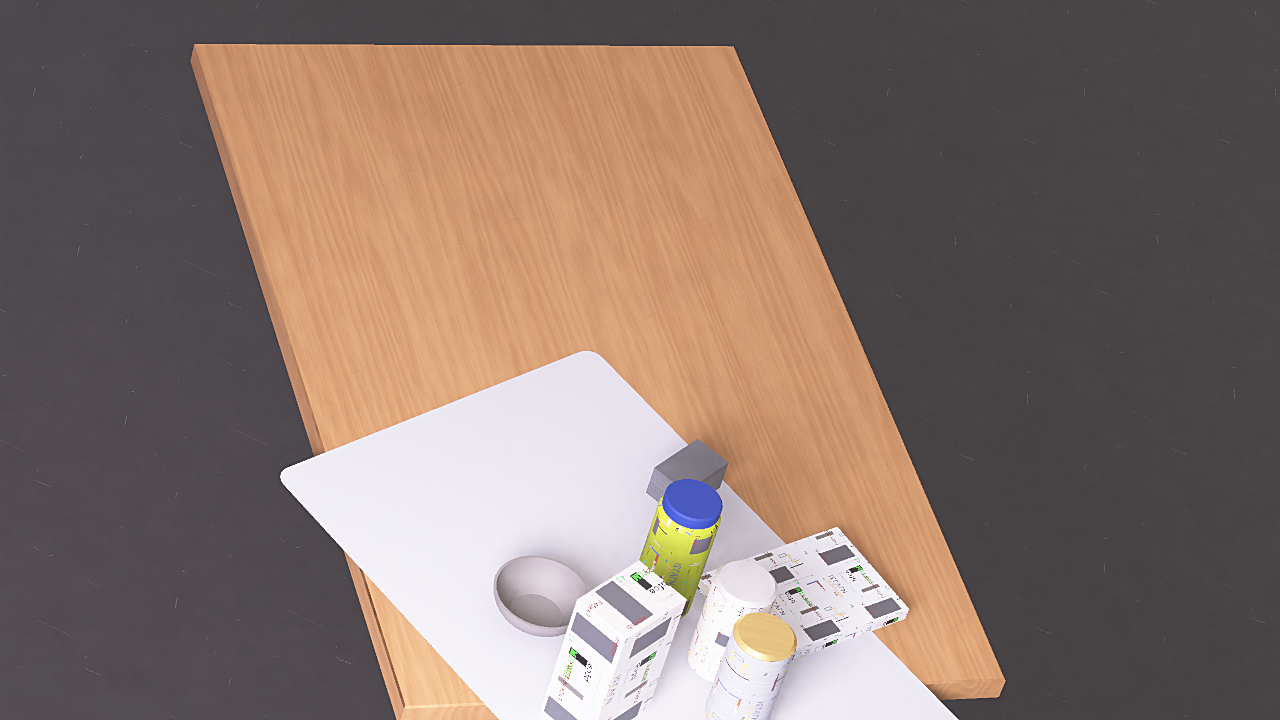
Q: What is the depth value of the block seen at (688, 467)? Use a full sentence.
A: The estimated depth of the block seen at (688, 467) from the camera is 16.8 feet.
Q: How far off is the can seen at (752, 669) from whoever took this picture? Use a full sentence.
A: The can seen at (752, 669) appears at a camera distance of 15.8 feet.
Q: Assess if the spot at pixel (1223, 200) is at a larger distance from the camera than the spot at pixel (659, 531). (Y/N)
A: Y
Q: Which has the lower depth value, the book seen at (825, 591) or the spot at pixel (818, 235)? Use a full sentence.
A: Comparing the book seen at (825, 591) with the spot at pixel (818, 235), the nearer to the camera is the book seen at (825, 591).
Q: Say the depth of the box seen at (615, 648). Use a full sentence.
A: The range from the camera to the box seen at (615, 648) is 15.6 feet.
